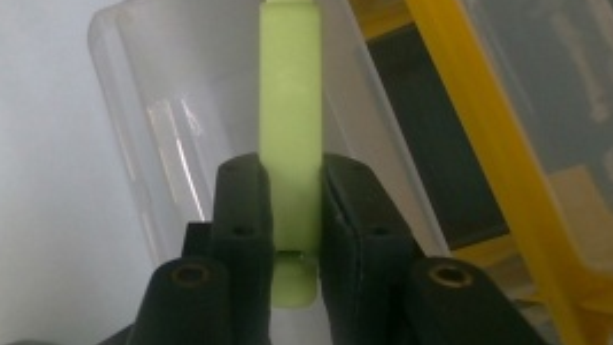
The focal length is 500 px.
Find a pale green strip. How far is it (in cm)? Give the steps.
Position in the image: (290, 136)
Endpoints: (258, 151), (322, 151)
Span in pixels = 322 − 258 = 64 px
True span ≈ 1.1 cm
Distance from the camera = focal length × true span / span in pixels = 500 × 1.1 / 64 = 8.6 cm
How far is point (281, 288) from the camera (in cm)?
9.1
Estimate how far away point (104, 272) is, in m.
0.241
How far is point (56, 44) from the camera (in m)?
0.261
